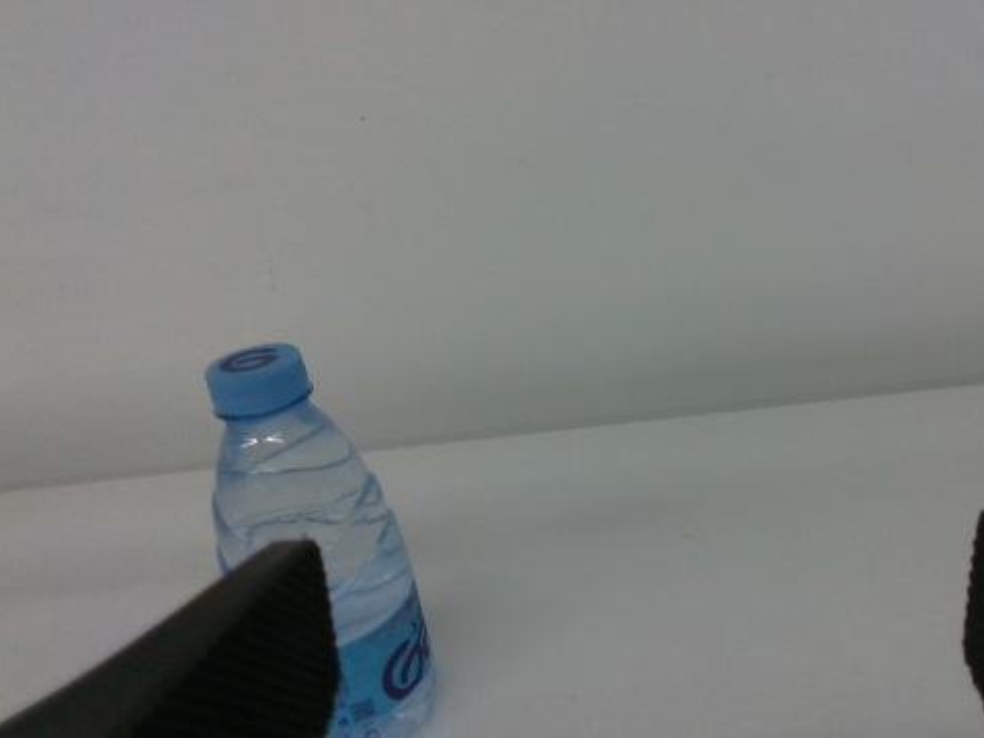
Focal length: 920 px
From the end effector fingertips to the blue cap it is 24 cm.
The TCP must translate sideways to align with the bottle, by 12 cm left.
